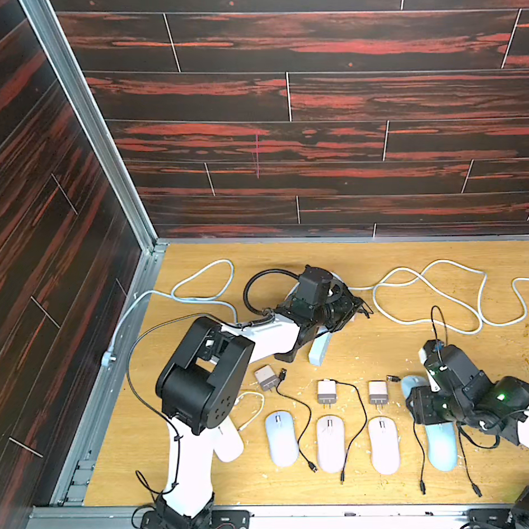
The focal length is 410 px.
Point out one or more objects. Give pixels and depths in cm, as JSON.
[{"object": "white wireless mouse", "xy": [228, 444], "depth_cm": 86.0}, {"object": "white charging cable", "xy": [262, 408], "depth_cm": 89.7}, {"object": "pink mouse", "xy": [386, 454], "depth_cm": 83.4}, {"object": "white mouse", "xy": [280, 426], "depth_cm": 84.7}, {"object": "white cable left side", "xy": [108, 358], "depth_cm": 101.4}]
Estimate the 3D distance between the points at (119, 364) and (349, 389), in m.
0.560
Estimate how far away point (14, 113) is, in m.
0.724
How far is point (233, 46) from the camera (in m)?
0.827
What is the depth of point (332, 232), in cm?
124.6
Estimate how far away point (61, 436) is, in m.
0.867
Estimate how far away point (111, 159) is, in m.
1.018
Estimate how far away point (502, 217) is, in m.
1.213
